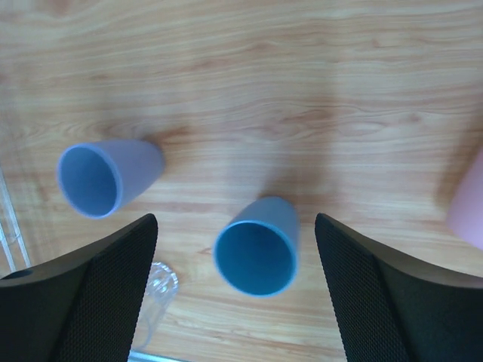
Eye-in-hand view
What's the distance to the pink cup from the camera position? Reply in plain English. Looking through the camera, the pink cup is about 25.3 centimetres away.
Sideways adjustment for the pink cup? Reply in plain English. The left-right offset of the pink cup with respect to the end effector is 20.0 centimetres to the right.
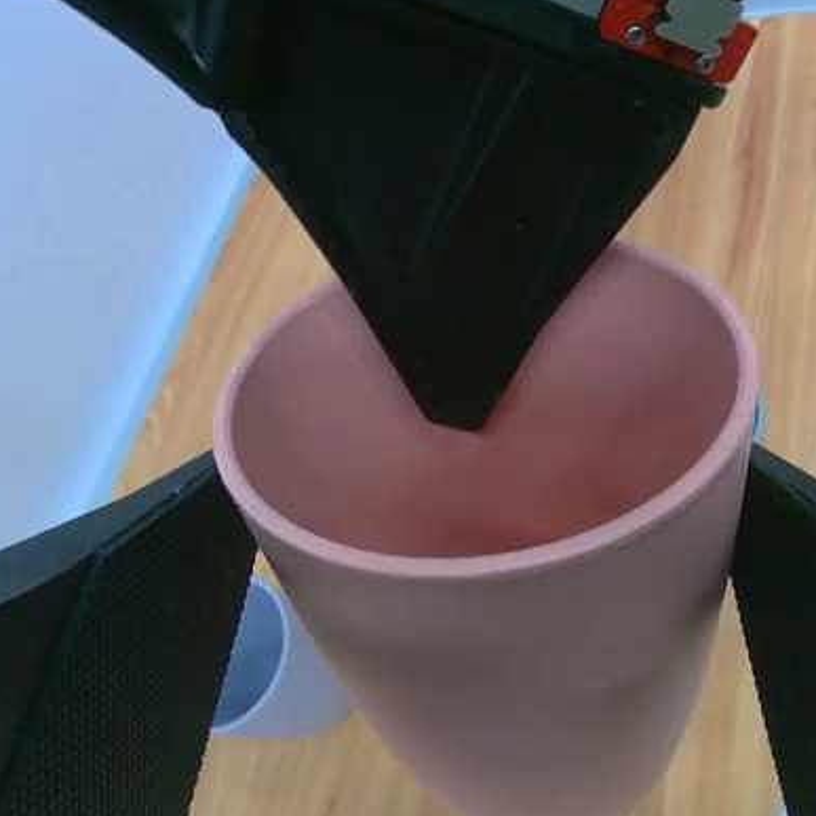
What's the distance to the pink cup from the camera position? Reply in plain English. Looking through the camera, the pink cup is about 9.4 centimetres away.
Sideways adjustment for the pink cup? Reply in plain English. The left-right offset of the pink cup with respect to the end effector is 0.3 centimetres to the right.
